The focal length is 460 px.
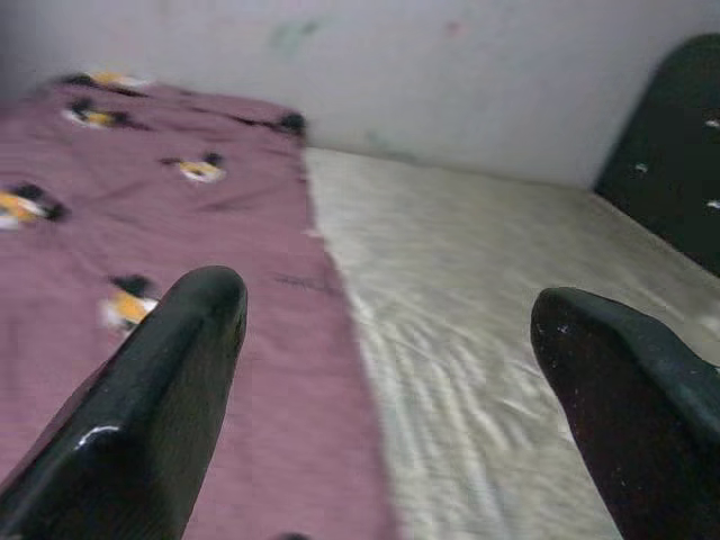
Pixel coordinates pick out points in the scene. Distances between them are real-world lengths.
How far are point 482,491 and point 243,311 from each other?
1.660ft

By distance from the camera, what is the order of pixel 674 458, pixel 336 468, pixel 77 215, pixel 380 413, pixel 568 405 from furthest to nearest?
pixel 77 215 > pixel 380 413 > pixel 336 468 > pixel 568 405 > pixel 674 458

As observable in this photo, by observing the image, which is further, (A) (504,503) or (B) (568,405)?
(A) (504,503)

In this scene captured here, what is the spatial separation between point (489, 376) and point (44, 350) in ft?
1.881

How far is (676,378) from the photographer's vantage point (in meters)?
0.064

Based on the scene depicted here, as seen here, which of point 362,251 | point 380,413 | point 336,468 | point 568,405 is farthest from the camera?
point 362,251

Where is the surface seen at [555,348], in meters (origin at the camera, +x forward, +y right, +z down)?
(0.094, 0.040, 0.017)

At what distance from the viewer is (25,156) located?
833 millimetres

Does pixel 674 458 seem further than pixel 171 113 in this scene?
No

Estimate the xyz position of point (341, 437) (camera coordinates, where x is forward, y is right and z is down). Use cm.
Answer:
(49.3, -2.2, 18.2)

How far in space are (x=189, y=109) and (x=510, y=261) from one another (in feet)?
2.790

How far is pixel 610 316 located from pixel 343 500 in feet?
1.369

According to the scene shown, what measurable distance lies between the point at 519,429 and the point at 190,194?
2.268 feet

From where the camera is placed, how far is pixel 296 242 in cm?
81.5

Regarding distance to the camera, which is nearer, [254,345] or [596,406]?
[596,406]

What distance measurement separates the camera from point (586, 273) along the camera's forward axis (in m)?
1.081

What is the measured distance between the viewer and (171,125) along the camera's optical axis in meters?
1.068

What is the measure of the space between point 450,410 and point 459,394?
0.118 feet

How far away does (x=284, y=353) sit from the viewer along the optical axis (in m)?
0.588

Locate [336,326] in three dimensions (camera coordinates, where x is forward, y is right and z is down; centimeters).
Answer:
(65.9, -3.6, 8.5)

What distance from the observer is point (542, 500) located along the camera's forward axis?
1.718 ft

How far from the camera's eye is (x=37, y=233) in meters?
0.678

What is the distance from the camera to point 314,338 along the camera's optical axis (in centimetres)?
62.5
